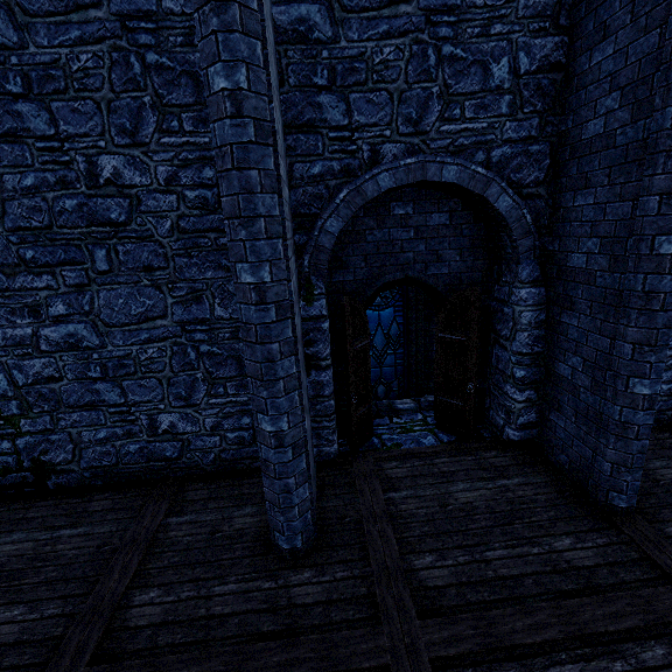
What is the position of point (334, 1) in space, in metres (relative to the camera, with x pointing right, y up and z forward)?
(-0.01, 3.82, 4.43)

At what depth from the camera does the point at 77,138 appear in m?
4.65

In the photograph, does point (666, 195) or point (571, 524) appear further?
point (571, 524)

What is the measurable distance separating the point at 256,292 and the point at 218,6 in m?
2.11

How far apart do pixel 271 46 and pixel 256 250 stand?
202 centimetres

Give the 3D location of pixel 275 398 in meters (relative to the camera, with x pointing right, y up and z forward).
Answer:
(-0.59, -0.63, 3.70)

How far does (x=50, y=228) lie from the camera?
4.88 meters

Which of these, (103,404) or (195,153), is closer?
(195,153)

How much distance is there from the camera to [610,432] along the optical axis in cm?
427

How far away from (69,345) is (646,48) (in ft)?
24.5

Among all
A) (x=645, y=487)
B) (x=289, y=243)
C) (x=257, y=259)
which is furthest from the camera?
(x=645, y=487)

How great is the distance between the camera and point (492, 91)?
15.6 feet

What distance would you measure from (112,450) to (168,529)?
66.1 inches

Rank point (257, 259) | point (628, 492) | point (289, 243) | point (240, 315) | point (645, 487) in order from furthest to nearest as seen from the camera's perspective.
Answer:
point (645, 487)
point (628, 492)
point (289, 243)
point (240, 315)
point (257, 259)

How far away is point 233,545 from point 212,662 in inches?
52.4

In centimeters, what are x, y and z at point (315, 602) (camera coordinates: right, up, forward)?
(-20, -271, 369)

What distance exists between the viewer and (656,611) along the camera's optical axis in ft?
10.7

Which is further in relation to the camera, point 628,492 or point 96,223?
point 96,223

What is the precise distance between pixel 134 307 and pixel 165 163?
1893 mm

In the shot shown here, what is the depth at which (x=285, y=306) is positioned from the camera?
141 inches

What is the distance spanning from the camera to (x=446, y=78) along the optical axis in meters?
4.70

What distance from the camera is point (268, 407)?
3.71m

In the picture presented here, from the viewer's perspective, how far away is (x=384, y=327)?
8.59m
